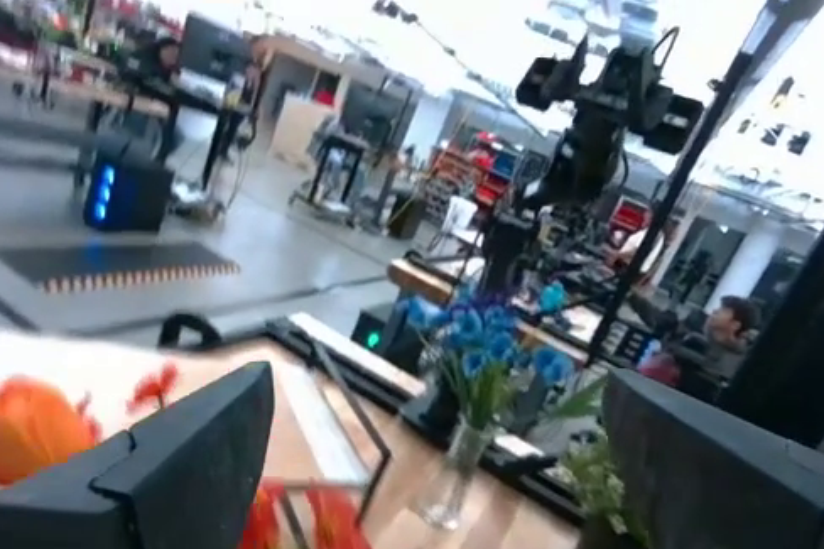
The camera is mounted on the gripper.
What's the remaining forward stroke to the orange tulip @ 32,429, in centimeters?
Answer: 7.6
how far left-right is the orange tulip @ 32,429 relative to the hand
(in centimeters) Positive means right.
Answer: -14.6
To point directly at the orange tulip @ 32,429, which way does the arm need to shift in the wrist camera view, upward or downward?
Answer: down
